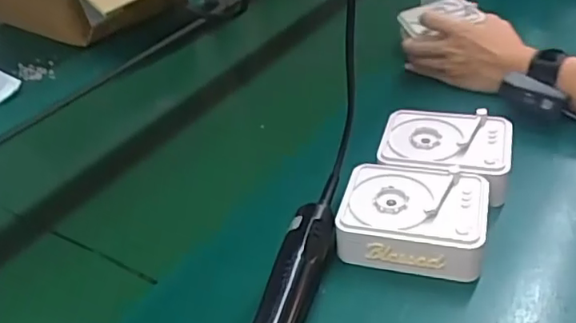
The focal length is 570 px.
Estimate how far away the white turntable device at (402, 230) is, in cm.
52.7
